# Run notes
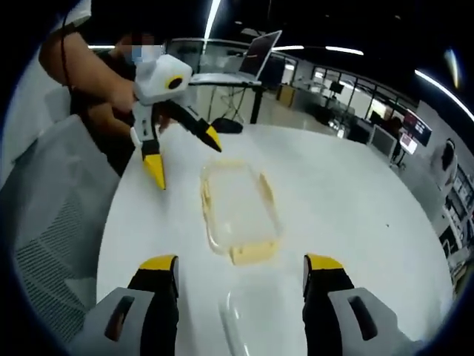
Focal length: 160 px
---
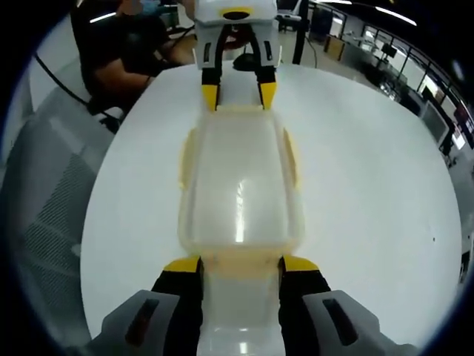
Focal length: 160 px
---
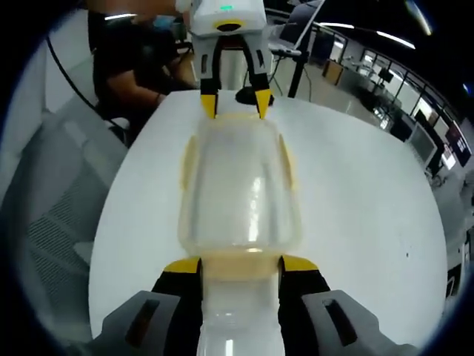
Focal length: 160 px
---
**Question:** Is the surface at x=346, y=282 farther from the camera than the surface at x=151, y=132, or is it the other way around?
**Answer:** surface at x=151, y=132

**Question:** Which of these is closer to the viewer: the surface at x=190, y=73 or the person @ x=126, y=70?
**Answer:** person @ x=126, y=70

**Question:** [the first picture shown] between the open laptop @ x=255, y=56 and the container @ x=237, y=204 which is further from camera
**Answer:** open laptop

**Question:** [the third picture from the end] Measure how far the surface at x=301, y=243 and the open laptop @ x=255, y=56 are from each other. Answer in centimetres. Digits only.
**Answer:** 69.3

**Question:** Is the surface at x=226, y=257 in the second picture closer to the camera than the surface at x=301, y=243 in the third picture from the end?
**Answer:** Yes.

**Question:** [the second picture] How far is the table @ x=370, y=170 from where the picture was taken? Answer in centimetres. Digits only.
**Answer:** 16.6

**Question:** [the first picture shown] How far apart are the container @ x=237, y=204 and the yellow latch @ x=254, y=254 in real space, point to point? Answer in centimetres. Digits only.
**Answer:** 8.9

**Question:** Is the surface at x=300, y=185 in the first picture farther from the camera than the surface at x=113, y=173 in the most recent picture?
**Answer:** Yes.

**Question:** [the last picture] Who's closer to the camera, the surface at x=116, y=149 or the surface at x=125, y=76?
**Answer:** surface at x=116, y=149

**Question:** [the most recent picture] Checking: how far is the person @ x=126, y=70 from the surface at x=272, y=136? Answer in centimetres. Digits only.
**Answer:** 62.7

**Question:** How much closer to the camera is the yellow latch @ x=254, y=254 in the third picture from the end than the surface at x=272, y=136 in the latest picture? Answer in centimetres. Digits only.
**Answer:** 9.0

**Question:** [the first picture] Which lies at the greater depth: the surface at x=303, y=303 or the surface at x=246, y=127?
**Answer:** surface at x=246, y=127

